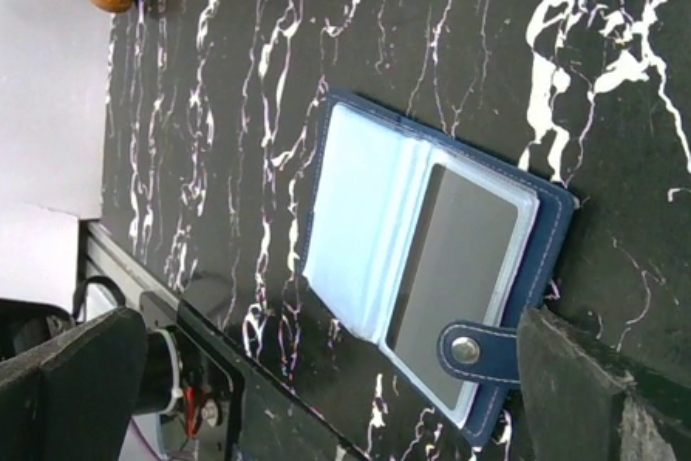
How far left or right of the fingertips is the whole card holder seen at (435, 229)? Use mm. 39 millimeters right
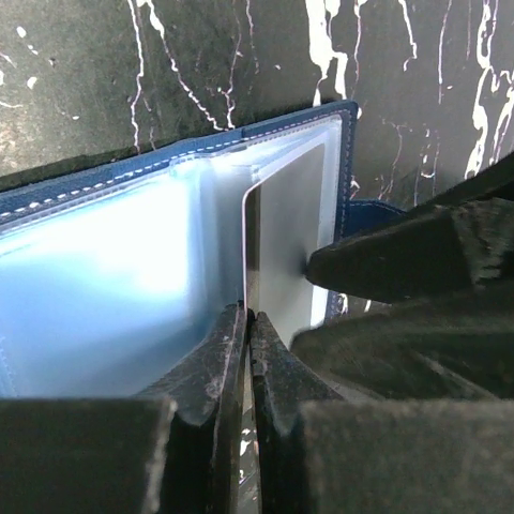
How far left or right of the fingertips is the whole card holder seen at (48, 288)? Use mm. 45 millimeters left
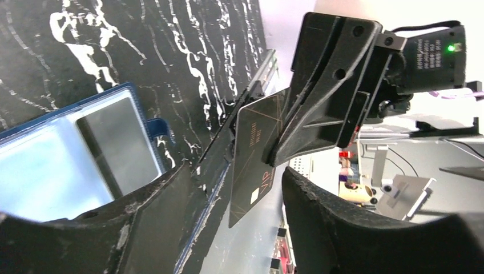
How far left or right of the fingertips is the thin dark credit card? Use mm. 15 millimeters right
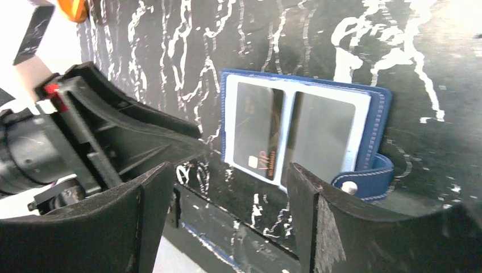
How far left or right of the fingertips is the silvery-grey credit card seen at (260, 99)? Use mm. 26 millimeters right
